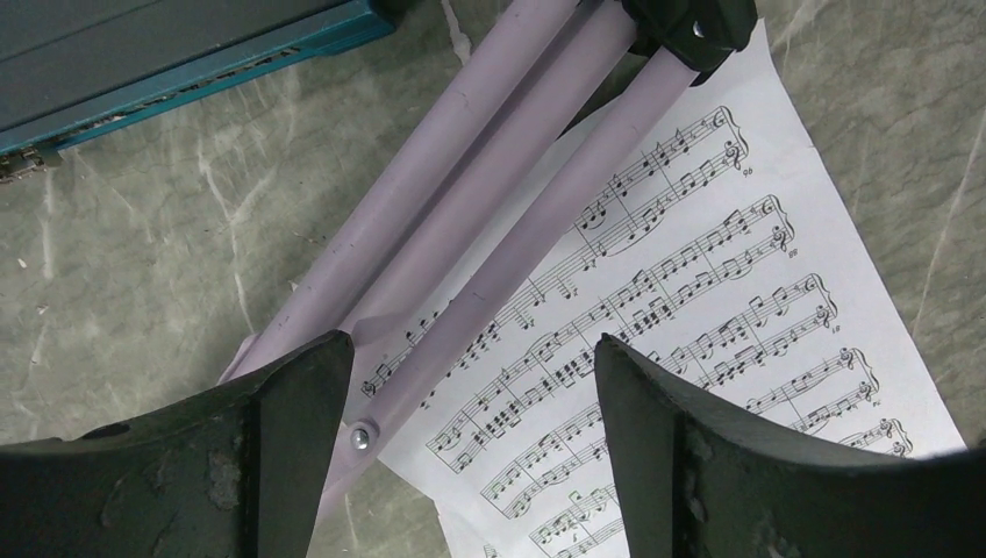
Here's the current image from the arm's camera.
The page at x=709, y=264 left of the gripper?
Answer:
No.
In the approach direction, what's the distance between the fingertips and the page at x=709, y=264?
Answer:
5.5 centimetres.
